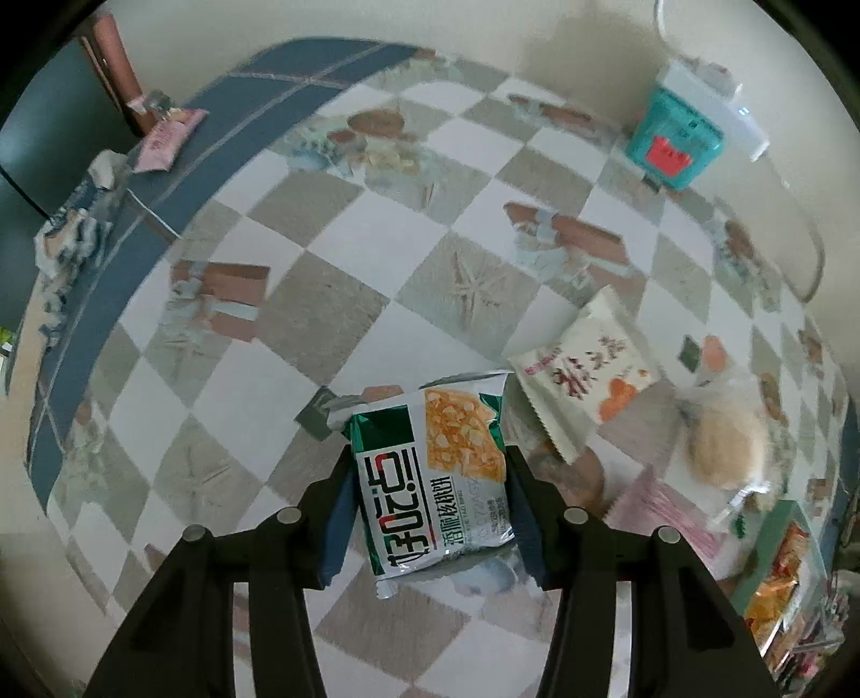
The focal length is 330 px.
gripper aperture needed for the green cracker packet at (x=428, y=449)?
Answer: 48 mm.
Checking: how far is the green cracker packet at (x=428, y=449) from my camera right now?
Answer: 103 mm.
